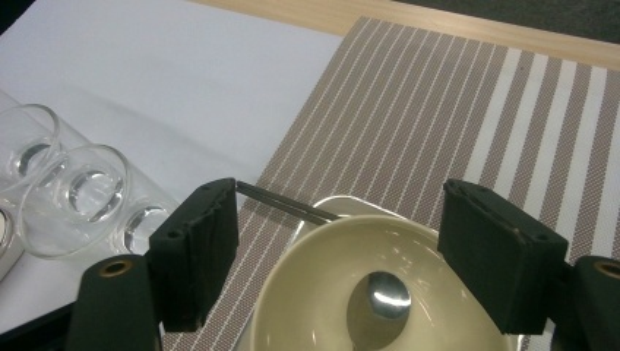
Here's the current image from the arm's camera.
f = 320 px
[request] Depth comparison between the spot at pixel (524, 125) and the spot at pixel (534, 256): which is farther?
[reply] spot at pixel (524, 125)
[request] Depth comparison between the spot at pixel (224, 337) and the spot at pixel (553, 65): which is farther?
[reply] spot at pixel (553, 65)
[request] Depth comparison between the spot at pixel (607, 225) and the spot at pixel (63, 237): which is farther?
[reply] spot at pixel (63, 237)
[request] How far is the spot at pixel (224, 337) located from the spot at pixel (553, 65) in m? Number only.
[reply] 0.355
